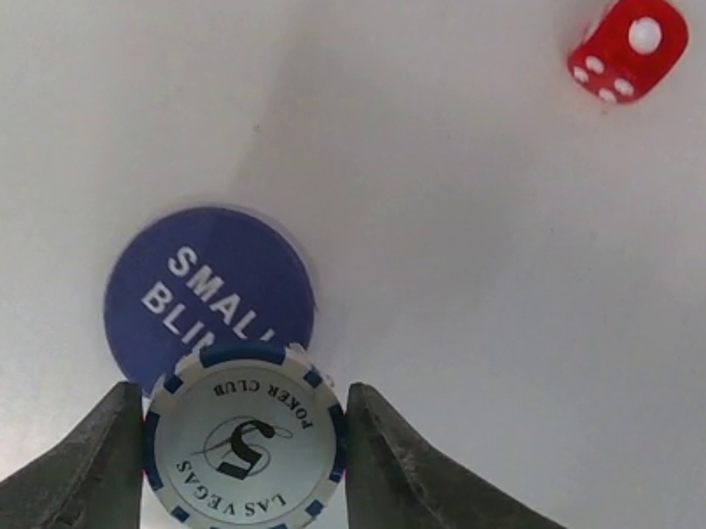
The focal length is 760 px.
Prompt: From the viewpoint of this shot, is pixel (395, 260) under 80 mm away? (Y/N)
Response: N

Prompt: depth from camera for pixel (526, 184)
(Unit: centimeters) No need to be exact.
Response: ~18 cm

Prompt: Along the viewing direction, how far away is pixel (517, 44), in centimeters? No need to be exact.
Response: ~18 cm

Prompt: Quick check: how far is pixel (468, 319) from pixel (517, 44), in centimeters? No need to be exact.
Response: ~6 cm

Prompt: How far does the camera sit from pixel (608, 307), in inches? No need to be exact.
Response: ~7 in

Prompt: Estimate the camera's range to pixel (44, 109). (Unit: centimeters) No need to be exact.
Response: ~17 cm

